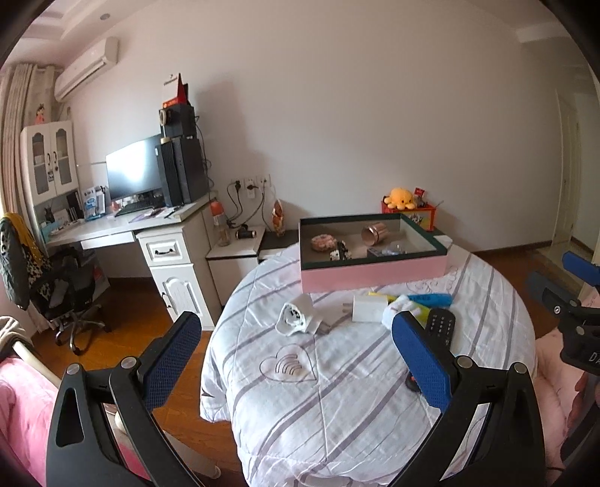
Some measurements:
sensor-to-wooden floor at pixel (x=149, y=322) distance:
1309 mm.
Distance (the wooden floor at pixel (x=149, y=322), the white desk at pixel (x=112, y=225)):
707 mm.
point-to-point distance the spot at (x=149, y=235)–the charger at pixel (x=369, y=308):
1059 mm.
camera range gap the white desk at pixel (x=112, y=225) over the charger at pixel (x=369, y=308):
740 mm.
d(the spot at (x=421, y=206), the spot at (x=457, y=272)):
1112 mm.
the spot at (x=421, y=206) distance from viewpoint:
1321 mm.
